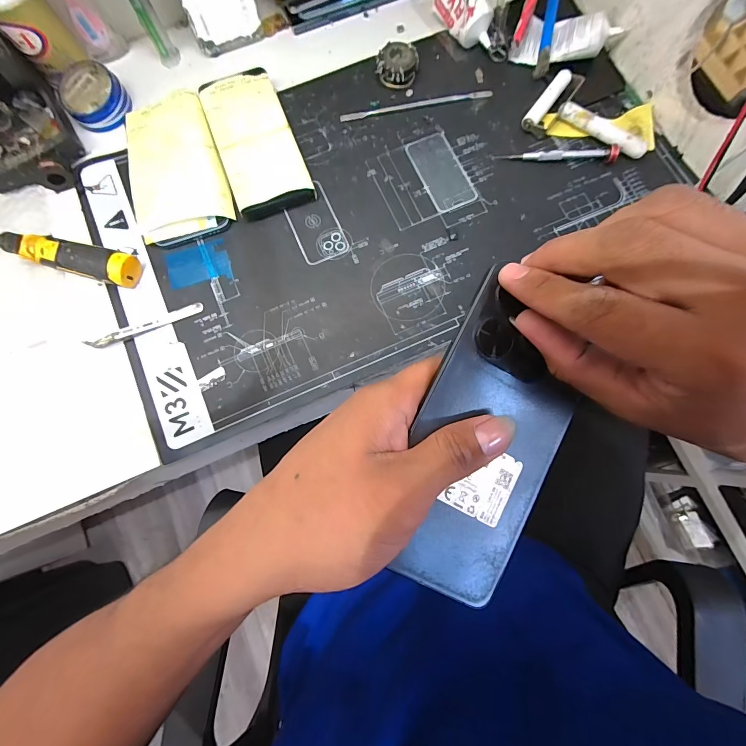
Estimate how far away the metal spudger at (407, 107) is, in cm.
39.1
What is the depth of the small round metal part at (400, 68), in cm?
39.2
